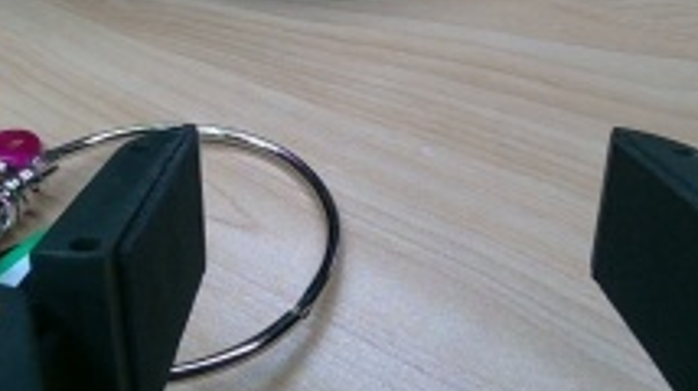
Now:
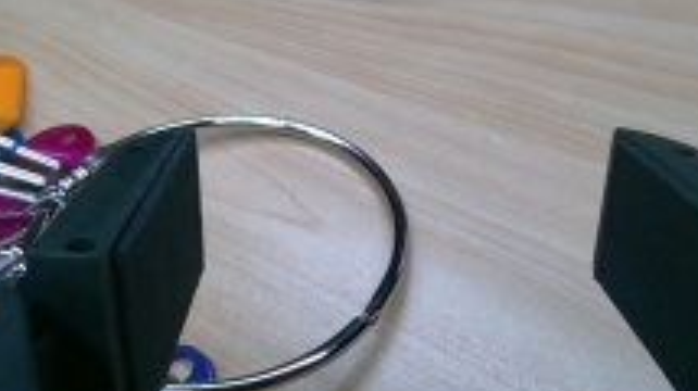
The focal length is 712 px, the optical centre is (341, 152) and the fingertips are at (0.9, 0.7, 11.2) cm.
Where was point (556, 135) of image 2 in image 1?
[480, 148]
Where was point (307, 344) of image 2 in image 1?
[240, 336]
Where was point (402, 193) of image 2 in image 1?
[337, 200]
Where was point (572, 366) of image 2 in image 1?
[488, 357]
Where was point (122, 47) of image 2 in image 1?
[70, 57]
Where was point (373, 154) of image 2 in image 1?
[311, 163]
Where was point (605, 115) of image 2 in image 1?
[527, 131]
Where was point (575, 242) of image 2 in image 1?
[496, 246]
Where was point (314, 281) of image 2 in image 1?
[250, 279]
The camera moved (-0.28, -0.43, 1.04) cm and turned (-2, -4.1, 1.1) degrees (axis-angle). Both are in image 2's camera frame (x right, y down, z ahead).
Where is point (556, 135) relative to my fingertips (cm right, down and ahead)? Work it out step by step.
Match in image 1: (480, 148)
Lens distortion: small
Corrected for the turn = (480, 148) rotated by (2, 4.1, -1.1) degrees = (534, 120)
Shift in x = 534 - 556 = -22 px
Pixels from centre = 534 - 341 = 193 px
Depth = (focal length · move right - pixels from centre · move ahead) / shift = (712 · (-0.28) - 193 · 1.04) / (-22) = (-199.36 - 200.72) / (-22) = -400.08 / (-22) = 18.2 cm
Right of the camera = (x - centre x) · depth / focal length = (556 - 341) · 18.2 / 712 = 5.5 cm
Down from the camera = (y - centre y) · depth / focal length = (135 - 152) · 18.2 / 712 = -0.4 cm
From the fingertips = (right, down, depth) - fingertips = (5.5, -0.4, 18.2) - (0.9, 0.7, 11.2) = (4.6, -1.1, 7.0) cm
Between the fingers? no
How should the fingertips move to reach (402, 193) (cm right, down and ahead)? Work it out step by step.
Match in image 1: (337, 200)
Lens distortion: small
Corrected for the turn = (337, 200) rotated by (2, 4.1, -1.1) degrees = (389, 175)
Shift in y = 175 - 193 = -18 px
Pixels from centre = 175 - 152 = 23 px
Depth = (focal length · move down - pixels from centre · move ahead) / shift = (712 · (-0.43) - 23 · 1.04) / (-18) = (-306.16 - 23.92) / (-18) = -330.08 / (-18) = 18.3 cm
Right of the camera = (x - centre x) · depth / focal length = (402 - 341) · 18.3 / 712 = 1.6 cm
Down from the camera = (y - centre y) · depth / focal length = (193 - 152) · 18.3 / 712 = 1.1 cm
From the fingertips = (right, down, depth) - fingertips = (1.6, 1.1, 18.3) - (0.9, 0.7, 11.2) = (0.7, 0.4, 7.1) cm
Between the fingers? no
